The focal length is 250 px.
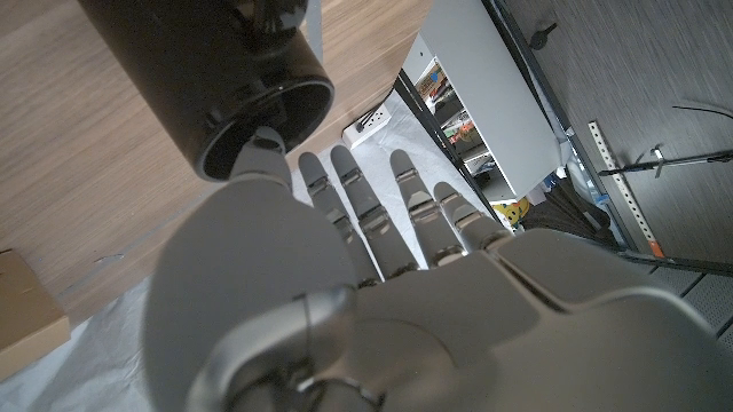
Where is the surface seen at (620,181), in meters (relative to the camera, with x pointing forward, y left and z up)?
(1.651, -1.673, 0.195)

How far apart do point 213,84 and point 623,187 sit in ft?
7.70

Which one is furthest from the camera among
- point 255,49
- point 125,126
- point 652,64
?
point 652,64

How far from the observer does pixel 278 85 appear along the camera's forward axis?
12.6cm

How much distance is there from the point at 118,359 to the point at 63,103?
0.80 metres

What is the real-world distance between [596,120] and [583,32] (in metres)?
0.50

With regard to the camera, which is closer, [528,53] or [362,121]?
[362,121]

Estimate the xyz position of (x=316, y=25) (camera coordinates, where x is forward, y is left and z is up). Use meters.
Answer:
(0.277, 0.049, 0.188)

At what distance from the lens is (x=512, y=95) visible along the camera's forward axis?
1.69 meters

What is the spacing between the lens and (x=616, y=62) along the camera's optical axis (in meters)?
1.31

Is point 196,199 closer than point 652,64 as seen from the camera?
Yes

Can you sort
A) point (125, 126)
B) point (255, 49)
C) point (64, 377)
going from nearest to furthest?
1. point (255, 49)
2. point (125, 126)
3. point (64, 377)

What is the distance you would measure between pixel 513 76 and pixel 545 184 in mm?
880

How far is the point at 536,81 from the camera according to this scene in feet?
5.42

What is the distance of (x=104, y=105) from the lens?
0.21 meters

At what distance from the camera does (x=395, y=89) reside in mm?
781

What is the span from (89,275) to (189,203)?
20.4cm

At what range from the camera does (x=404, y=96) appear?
786 millimetres

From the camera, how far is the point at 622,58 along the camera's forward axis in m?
1.28

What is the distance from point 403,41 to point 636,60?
5.069 ft

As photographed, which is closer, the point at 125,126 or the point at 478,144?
the point at 125,126

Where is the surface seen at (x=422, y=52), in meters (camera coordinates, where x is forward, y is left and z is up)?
(1.562, -0.368, 0.914)

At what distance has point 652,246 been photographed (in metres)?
1.73
